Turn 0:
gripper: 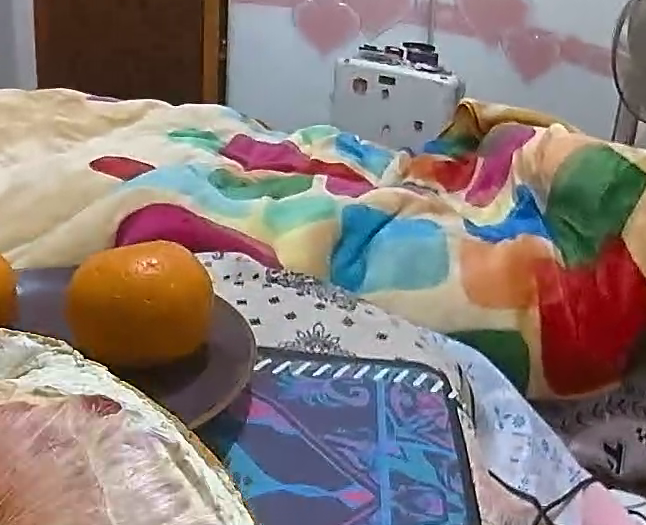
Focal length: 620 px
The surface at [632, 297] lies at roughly 54.8 cm from the camera.
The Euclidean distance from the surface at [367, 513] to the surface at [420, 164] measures 96.8 cm.
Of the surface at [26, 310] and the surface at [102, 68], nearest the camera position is the surface at [26, 310].
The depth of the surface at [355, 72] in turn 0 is 177.4 cm.
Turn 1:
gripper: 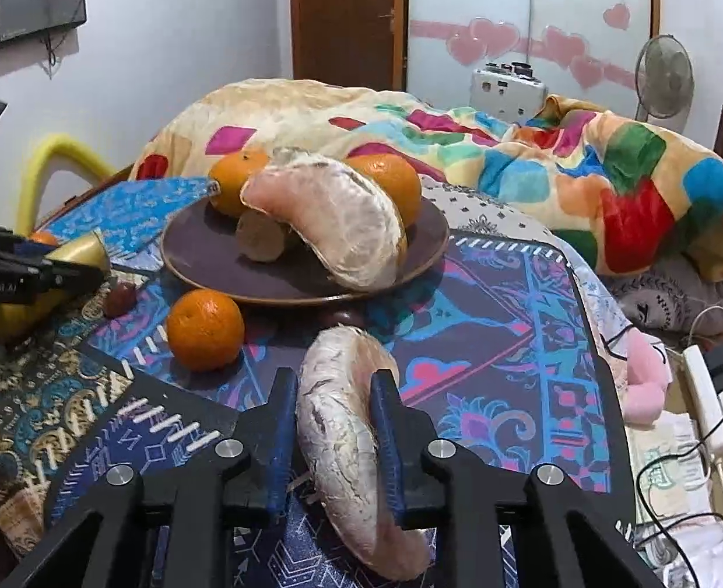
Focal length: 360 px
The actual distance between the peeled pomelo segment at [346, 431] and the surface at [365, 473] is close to 1.4 cm.
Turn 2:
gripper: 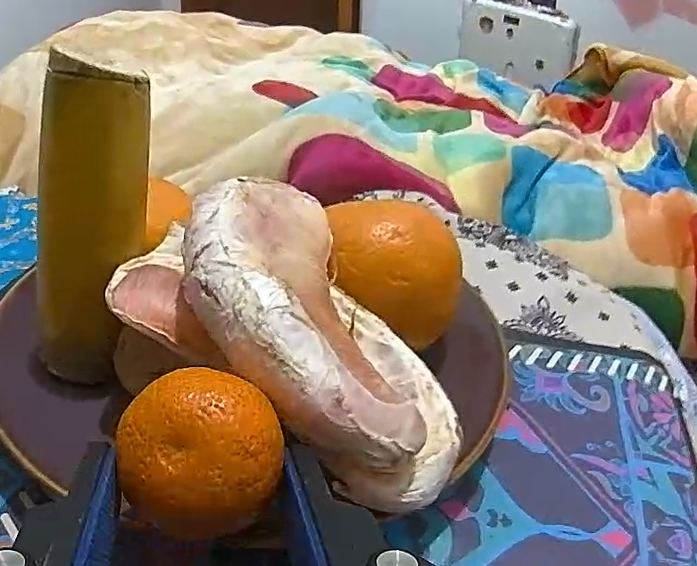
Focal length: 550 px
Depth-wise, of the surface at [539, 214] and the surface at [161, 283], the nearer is the surface at [161, 283].
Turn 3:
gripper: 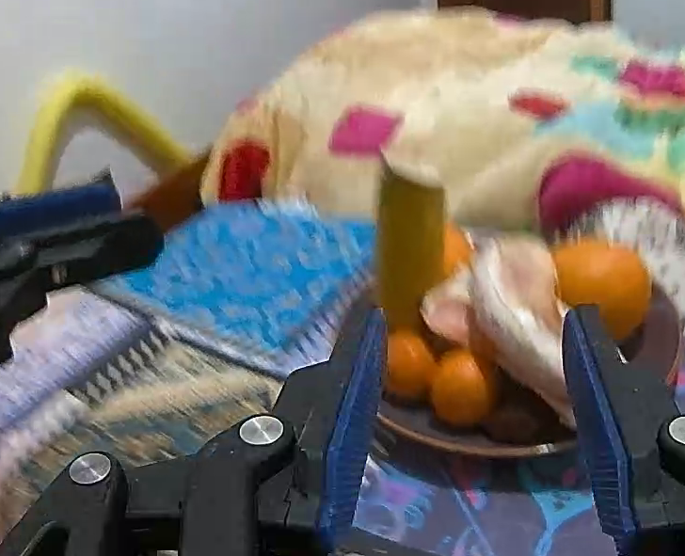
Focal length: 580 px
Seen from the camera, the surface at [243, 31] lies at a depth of 177.5 cm.
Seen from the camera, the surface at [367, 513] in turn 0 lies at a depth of 21.6 cm.
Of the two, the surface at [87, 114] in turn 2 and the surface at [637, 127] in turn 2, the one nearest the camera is the surface at [87, 114] in turn 2.
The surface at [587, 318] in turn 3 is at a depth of 10.6 cm.
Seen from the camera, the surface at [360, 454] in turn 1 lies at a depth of 9.7 cm.
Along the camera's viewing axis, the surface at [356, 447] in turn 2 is 12.0 cm out.
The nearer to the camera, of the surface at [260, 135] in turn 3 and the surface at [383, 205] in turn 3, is the surface at [383, 205] in turn 3.
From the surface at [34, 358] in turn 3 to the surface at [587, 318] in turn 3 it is 39.8 cm.
